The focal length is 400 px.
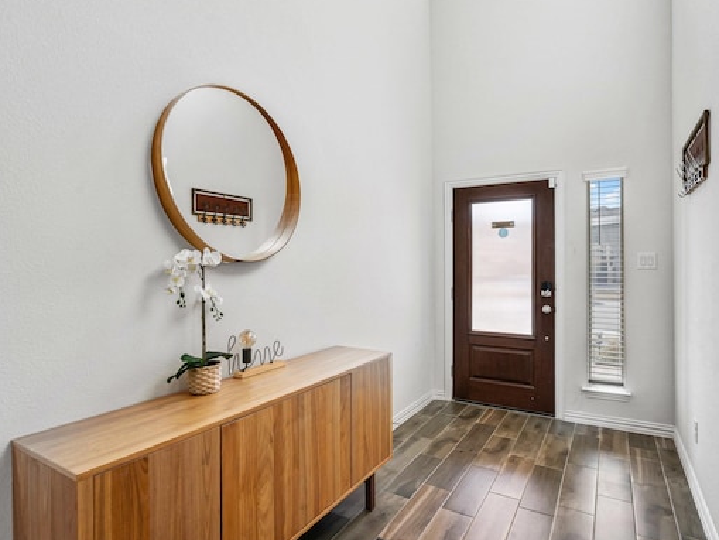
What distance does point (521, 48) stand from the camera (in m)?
3.48

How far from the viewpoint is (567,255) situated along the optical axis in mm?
3285

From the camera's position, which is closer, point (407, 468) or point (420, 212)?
point (407, 468)

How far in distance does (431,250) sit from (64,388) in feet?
10.2

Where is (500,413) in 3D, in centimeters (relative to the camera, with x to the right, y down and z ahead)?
(127, 128, 348)

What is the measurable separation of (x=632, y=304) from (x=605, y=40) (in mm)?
2171

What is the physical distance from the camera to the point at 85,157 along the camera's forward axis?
4.75ft

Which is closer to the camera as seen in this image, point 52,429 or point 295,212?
point 52,429

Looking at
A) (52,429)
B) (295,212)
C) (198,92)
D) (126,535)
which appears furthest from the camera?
(295,212)

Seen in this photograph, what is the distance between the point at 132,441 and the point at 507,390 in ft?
10.4

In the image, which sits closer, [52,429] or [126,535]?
[126,535]

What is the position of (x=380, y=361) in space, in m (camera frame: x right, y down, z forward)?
(0.13, 0.52, 2.26)

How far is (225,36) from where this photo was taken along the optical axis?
1939 mm

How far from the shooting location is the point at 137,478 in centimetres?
117

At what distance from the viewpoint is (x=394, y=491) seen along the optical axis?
2347 mm

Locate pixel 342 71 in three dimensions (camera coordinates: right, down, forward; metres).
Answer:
(-0.11, -1.35, 2.71)

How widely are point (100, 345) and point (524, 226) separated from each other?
320cm

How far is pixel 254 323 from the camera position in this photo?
2.07 meters

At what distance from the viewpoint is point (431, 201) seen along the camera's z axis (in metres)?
3.92

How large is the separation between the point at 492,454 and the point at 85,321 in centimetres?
255

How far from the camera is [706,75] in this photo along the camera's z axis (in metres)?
1.79

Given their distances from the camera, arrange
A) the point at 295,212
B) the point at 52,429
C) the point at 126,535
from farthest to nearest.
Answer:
the point at 295,212
the point at 52,429
the point at 126,535

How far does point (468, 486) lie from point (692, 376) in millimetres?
1468
